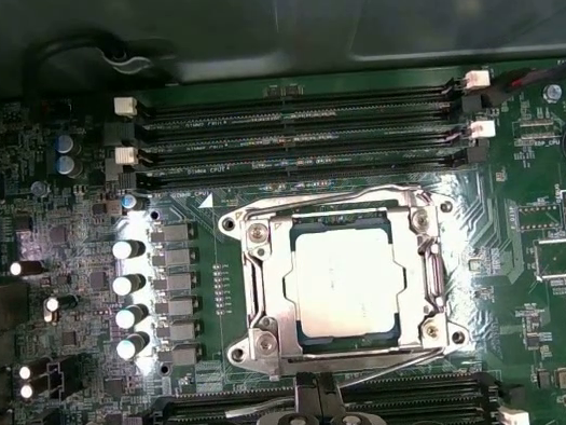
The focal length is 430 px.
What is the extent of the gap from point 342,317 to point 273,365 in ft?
0.118

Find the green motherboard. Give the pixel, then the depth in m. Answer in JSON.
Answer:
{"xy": [553, 316], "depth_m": 0.179}

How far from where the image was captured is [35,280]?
188 mm

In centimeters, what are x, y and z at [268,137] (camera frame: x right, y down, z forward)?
(-0.6, -3.3, 18.6)

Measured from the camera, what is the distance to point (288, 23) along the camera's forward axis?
149 mm

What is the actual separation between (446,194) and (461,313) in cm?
5.1

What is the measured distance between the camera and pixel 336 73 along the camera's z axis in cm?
19.0

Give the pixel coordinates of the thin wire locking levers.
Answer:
(381,372)

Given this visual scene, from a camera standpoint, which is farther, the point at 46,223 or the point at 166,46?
the point at 46,223

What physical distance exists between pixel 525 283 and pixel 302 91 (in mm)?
128

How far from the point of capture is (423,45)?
0.171 m

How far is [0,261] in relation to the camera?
18.8 cm

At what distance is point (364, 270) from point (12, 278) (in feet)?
0.497

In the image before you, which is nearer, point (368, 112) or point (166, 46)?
point (166, 46)

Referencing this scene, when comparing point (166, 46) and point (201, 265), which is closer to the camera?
point (166, 46)

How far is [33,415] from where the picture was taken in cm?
18.3

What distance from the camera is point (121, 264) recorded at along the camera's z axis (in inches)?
7.29

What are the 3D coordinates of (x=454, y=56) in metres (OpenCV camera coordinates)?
(0.074, -0.067, 0.181)

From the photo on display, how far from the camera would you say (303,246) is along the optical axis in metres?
0.177
